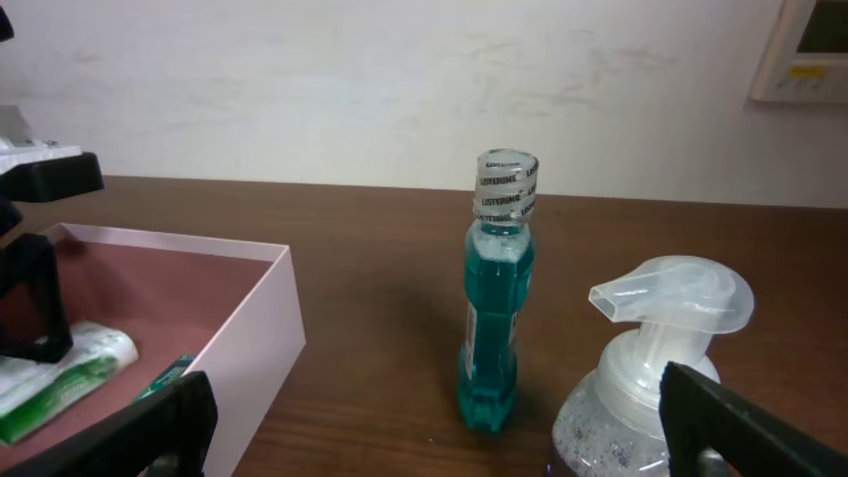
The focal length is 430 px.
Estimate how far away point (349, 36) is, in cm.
53.3
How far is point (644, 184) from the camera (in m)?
0.586
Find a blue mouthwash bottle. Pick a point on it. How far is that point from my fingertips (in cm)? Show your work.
Where the fingertips would meet: pixel (419, 395), depth ~ 9.5 cm
Blue mouthwash bottle: pixel (498, 239), depth ~ 21.7 cm
Ahead = object depth - fingertip depth = 21.7 - 9.5 = 12.2 cm
Right of the fingertips ~ 4.0 cm
Down from the fingertips ~ -3.4 cm
Straight-line distance = sqrt(ahead**2 + right**2 + down**2) = sqrt(12.2**2 + 4.0**2 + (-3.4)**2) = 13.3 cm
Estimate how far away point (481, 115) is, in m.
0.565
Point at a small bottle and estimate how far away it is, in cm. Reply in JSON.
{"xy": [684, 296], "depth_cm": 13.8}
